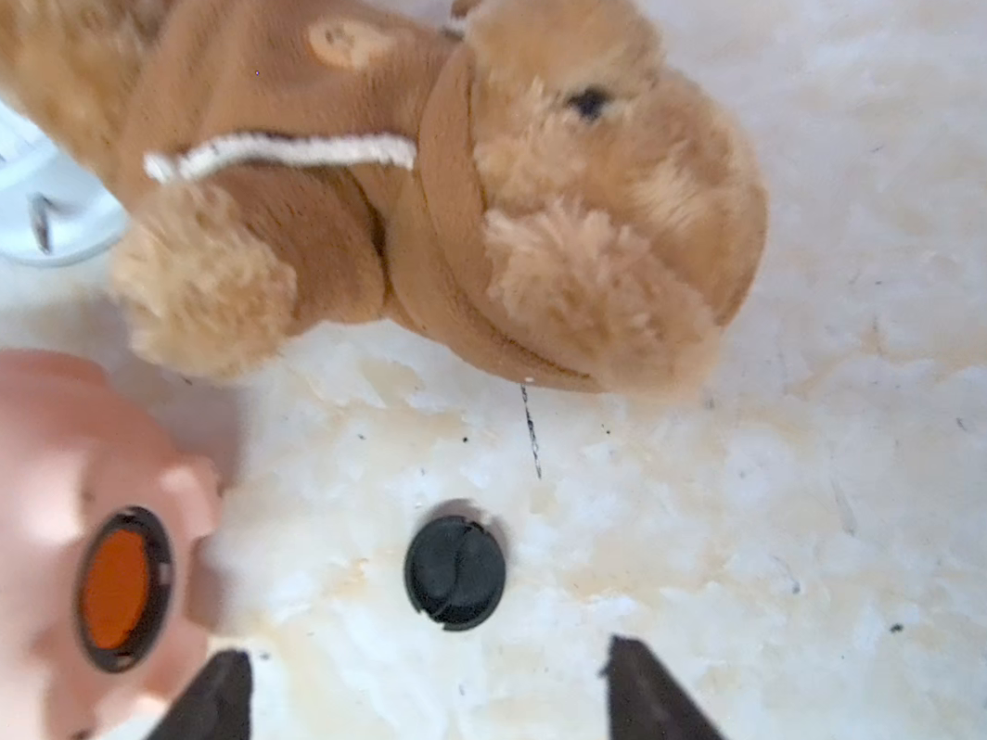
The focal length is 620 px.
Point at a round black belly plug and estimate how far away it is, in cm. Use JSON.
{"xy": [455, 569], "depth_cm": 22.4}
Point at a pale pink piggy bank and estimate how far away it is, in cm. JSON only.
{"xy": [9, 511], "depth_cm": 16.4}
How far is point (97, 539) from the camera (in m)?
0.179
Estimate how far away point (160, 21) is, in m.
0.204
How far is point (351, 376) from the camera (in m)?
0.259
